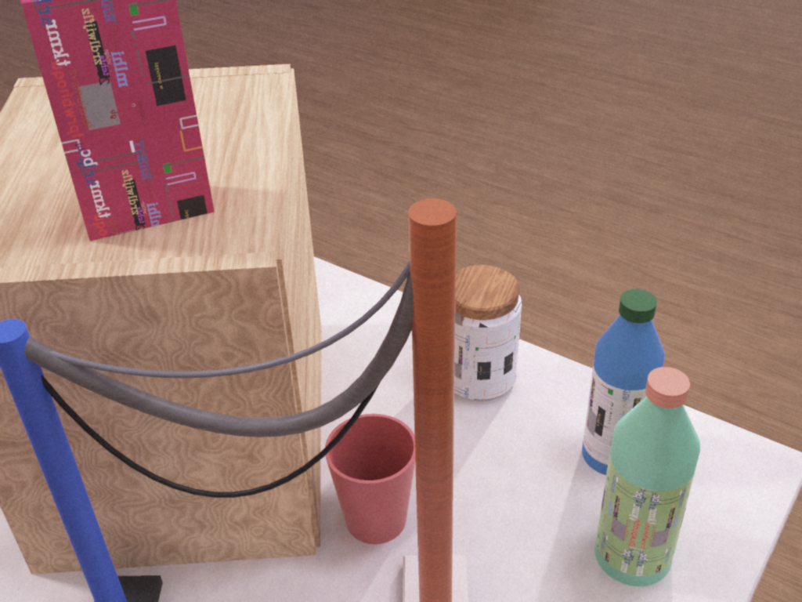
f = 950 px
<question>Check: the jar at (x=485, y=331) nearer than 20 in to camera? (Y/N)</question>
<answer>N</answer>
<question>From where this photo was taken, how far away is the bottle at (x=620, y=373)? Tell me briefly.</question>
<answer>The bottle at (x=620, y=373) is at a depth of 31.9 in.</answer>
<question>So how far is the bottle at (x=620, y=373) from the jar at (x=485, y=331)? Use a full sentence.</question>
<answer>A string stretched from the bottle at (x=620, y=373) to the jar at (x=485, y=331) would measure 5.8 in.</answer>
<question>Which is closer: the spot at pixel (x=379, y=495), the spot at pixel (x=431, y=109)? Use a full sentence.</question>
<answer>Checking the spot at pixel (x=379, y=495) against the spot at pixel (x=431, y=109), the one with less depth is the spot at pixel (x=379, y=495).</answer>
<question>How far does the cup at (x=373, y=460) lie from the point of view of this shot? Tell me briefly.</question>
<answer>The cup at (x=373, y=460) is at a depth of 33.6 in.</answer>
